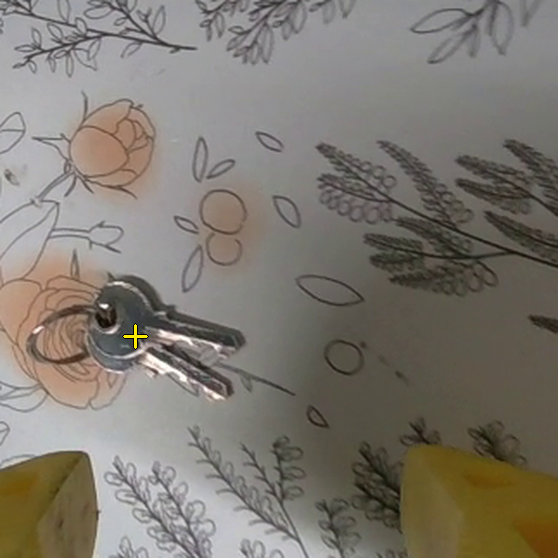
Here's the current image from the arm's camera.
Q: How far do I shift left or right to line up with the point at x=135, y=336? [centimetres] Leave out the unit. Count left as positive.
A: 2.1
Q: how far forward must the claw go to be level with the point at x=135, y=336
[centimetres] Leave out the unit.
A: 3.7
